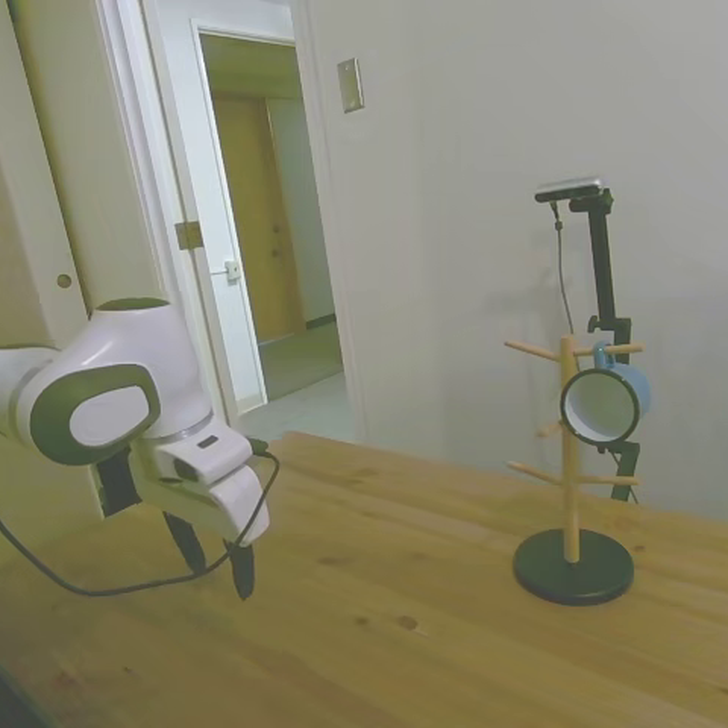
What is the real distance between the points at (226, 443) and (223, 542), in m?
0.121
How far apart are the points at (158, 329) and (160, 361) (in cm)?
3.0
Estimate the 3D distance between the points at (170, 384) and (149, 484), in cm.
17.5
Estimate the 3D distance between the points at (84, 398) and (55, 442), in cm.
4.4
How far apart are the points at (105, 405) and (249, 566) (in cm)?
26.2
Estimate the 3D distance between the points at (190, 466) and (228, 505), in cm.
5.4
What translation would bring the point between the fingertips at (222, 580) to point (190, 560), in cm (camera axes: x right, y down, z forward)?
-4.1, -2.1, 0.8
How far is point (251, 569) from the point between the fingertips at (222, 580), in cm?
6.2
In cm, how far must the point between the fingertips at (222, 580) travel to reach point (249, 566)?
6.5
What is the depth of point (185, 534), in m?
0.709
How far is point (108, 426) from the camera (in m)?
0.522
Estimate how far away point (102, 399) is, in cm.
51.4
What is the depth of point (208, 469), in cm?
57.3
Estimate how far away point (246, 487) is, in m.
0.600
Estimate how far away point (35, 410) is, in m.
0.497
